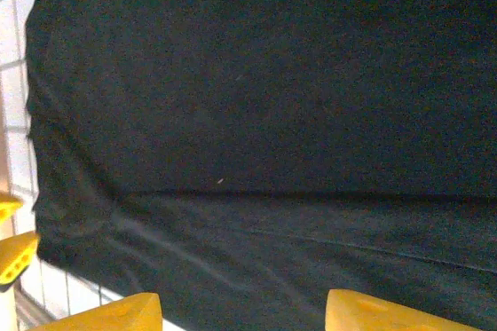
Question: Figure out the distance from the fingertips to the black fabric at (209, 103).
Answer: Approximately 195 mm

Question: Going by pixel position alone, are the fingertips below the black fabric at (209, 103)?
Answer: Yes

